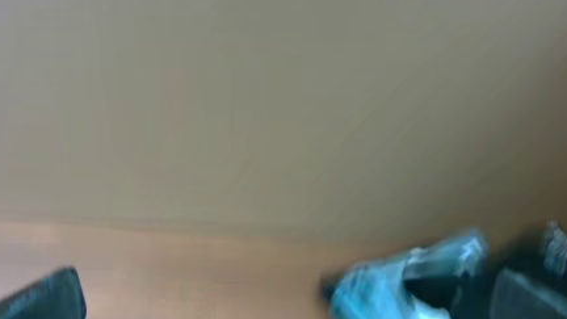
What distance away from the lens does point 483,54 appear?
1.714ft

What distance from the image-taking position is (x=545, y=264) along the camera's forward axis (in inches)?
19.64

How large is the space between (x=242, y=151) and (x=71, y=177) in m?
0.27

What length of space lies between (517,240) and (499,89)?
0.28 meters

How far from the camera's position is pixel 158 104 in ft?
1.93

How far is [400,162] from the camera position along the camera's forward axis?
616 millimetres

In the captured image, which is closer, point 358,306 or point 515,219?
point 358,306

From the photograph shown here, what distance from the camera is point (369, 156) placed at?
2.016ft

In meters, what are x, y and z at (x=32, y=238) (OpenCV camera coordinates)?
(-0.411, 0.128, 0.716)

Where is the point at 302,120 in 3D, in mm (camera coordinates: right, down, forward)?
(27, -55, 589)

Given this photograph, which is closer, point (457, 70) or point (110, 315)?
point (457, 70)

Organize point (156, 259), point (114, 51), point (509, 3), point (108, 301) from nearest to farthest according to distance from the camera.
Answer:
point (509, 3)
point (114, 51)
point (108, 301)
point (156, 259)

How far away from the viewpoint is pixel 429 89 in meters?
0.55

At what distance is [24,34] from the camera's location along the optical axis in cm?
54.5

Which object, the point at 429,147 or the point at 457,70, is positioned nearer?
the point at 457,70

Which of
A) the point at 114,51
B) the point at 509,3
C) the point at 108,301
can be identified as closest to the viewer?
the point at 509,3

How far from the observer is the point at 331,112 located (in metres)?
0.58

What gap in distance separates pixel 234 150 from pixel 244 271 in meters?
0.20

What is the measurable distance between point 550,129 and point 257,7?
16.99 inches

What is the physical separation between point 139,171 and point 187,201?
86mm

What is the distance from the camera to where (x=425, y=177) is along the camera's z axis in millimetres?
629

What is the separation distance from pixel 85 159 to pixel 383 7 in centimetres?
47.7

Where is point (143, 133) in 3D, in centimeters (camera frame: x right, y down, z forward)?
(-19.9, -3.8, 61.5)
